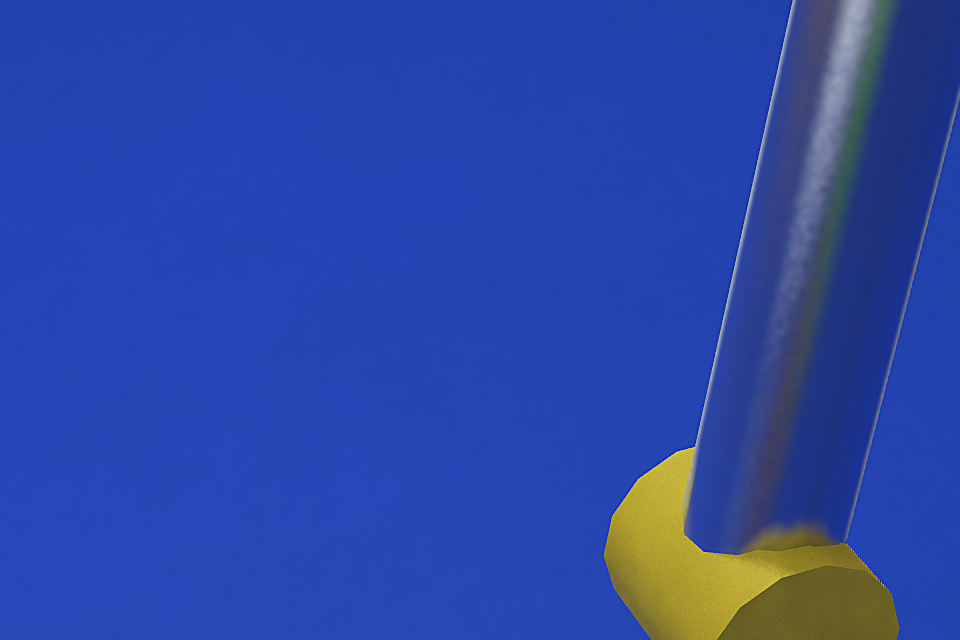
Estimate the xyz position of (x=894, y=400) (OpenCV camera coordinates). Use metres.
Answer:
(0.162, 0.031, 0.981)

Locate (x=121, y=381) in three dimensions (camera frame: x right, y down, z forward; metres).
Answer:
(-0.146, 0.025, 1.025)

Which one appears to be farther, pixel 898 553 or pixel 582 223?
pixel 582 223

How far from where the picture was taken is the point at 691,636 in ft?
2.12

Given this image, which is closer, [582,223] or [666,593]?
[666,593]

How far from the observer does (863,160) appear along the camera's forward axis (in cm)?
59.5

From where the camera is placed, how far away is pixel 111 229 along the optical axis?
113.4cm

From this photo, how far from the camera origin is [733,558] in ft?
2.12

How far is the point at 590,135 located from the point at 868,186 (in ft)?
1.94

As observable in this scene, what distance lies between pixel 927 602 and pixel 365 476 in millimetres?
220

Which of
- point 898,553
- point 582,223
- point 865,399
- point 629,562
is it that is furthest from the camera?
point 582,223

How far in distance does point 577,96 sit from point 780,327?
611 mm

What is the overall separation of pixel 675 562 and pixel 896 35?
0.520 ft

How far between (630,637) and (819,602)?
229 millimetres

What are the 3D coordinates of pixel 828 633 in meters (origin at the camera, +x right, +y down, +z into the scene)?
(0.090, 0.081, 0.651)

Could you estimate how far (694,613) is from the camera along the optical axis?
647mm

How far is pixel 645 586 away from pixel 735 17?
66.0cm

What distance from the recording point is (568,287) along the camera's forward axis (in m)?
1.07

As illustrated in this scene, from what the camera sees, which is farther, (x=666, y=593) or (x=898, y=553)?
(x=898, y=553)

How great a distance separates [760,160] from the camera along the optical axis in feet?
2.04

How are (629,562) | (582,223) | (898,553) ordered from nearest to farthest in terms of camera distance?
(629,562) → (898,553) → (582,223)

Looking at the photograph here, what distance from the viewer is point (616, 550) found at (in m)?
0.69

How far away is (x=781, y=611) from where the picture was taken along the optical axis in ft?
2.10
